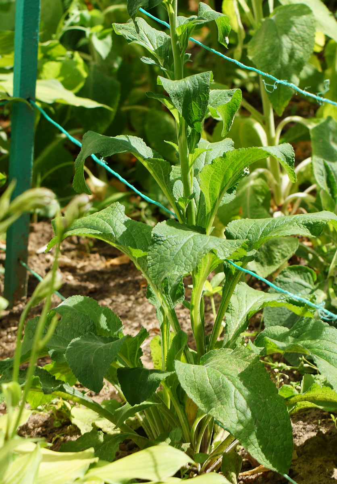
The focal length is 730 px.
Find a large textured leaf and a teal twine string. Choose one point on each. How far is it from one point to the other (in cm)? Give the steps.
Large textured leaf: at (242, 402), depth ≈ 92.0 cm
Teal twine string: at (100, 160), depth ≈ 114.0 cm
Difference in the image plane ≈ 38.5 cm
Depth difference = 114.0 - 92.0 = 22.0 cm
Straight-line distance = √(difference in the image plane² + depth difference²) = √(38.5² + 22.0²) = 44.3 cm
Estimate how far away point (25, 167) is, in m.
1.456
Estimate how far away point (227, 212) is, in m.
1.514
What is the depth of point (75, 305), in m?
1.093
